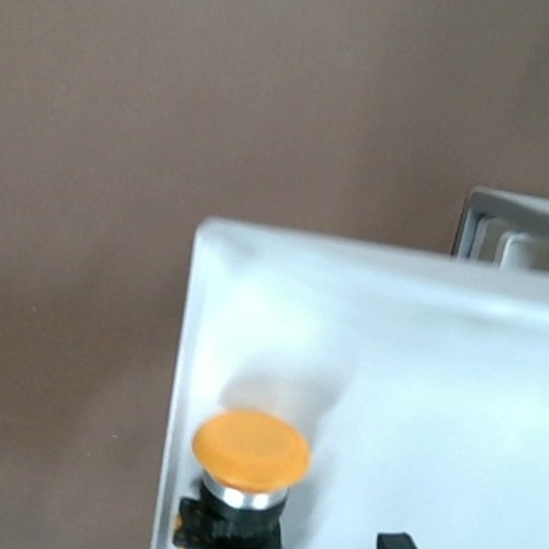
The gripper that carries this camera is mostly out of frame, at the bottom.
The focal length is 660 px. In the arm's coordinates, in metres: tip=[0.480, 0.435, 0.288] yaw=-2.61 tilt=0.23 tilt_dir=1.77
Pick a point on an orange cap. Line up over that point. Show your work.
Orange cap: pixel (252, 451)
Spot straight below the gripper: (202, 456)
Gap right in the picture ≈ 0.015 m
Gap up in the picture ≈ 0.000 m
Picture right, in the arm's axes = (cos(yaw), sin(yaw)) = (cos(-2.61), sin(-2.61)) = (-0.862, -0.507)
Picture up, in the arm's axes = (-sin(yaw), cos(yaw)) = (0.507, -0.862)
Move = gap right × picture right + gap up × picture up = 0.015 × (-0.862, -0.507) + 0.000 × (0.507, -0.862) = (-0.013, -0.008) m
Goal = tip + move = (0.480, 0.435) + (-0.013, -0.008) = (0.467, 0.427) m
Distance to move = √((-0.013)² + (-0.008)²) = 0.015 m
Lined up before the move (within 0.02 m)? 0.015 < 0.02, so yes
